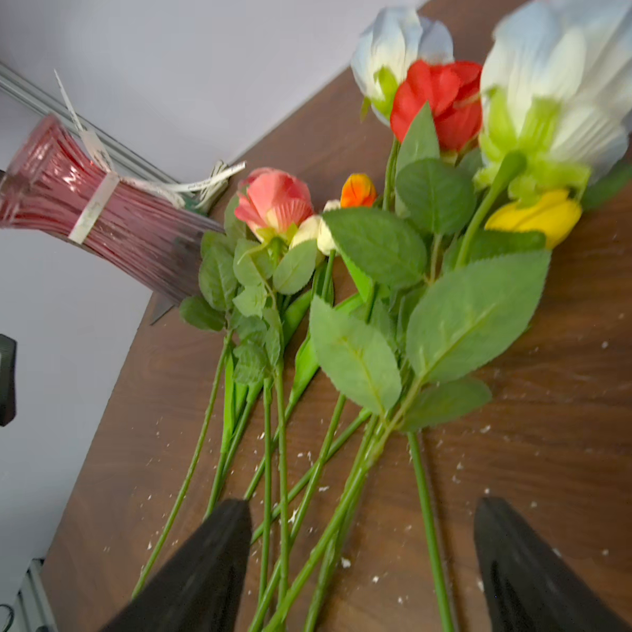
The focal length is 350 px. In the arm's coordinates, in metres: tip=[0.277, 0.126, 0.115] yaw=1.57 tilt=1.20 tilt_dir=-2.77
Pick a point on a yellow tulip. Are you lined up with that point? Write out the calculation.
Yellow tulip: pixel (553, 216)
Going straight down, the gripper lands at: (502, 541)
Error right in the picture ≈ 0.066 m
Error up in the picture ≈ 0.122 m
Picture right, in the arm's axes = (cos(yaw), sin(yaw)) = (cos(1.57), sin(1.57)) = (0.001, 1.000)
Picture up, in the arm's axes = (-sin(yaw), cos(yaw)) = (-1.000, 0.001)
Move = error right × picture right + error up × picture up = 0.066 × (0.001, 1.000) + 0.122 × (-1.000, 0.001) = (-0.122, 0.066) m
Target = tip + move = (0.277, 0.126) + (-0.122, 0.066) = (0.155, 0.192) m
Length of the move = √((-0.122)² + 0.066²) = 0.139 m
Lined up (within 0.02 m)? 0.139 ≥ 0.02, so no
